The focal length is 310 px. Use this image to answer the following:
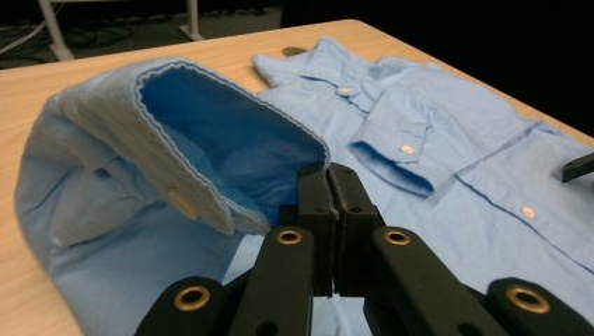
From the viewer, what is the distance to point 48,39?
178.8cm

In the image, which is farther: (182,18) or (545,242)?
(182,18)

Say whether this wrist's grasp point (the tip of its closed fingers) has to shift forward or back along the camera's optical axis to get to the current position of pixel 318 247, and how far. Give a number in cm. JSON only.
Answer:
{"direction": "back", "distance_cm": 3.3}

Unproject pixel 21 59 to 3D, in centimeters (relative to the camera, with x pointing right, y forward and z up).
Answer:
(-146.9, 161.2, 58.1)

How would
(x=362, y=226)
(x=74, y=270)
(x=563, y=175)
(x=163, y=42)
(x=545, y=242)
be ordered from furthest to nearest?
(x=163, y=42) > (x=563, y=175) > (x=545, y=242) > (x=74, y=270) > (x=362, y=226)

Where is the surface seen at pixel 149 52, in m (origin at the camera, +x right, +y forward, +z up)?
(-0.185, 0.378, 0.145)

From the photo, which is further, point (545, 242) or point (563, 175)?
point (563, 175)

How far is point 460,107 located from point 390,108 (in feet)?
0.395

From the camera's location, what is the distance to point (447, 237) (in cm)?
24.6

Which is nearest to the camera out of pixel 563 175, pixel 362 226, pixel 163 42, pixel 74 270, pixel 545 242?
pixel 362 226

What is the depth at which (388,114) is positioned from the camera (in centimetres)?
35.4

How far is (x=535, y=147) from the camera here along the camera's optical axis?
14.78 inches

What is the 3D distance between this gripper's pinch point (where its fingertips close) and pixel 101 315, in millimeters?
144

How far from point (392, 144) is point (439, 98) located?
0.164 metres

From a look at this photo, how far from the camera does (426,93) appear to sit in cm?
42.3

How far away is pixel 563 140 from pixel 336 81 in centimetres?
31.3

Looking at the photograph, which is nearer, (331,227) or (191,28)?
(331,227)

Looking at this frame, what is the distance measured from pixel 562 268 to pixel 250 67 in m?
0.382

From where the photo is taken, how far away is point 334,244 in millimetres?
82

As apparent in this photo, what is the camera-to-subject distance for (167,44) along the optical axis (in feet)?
6.537

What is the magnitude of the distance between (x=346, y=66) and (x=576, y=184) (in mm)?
303

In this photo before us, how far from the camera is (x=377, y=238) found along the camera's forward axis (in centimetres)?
7.2

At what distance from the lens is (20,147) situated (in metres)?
0.236

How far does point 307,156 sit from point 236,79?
0.280 meters

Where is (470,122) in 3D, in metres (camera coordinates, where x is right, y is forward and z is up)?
(0.223, 0.390, 0.059)

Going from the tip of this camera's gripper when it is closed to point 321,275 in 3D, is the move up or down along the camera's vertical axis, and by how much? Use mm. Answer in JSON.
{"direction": "down", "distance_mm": 21}

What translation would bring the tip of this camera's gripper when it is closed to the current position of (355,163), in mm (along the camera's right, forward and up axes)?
(45, 175, 12)
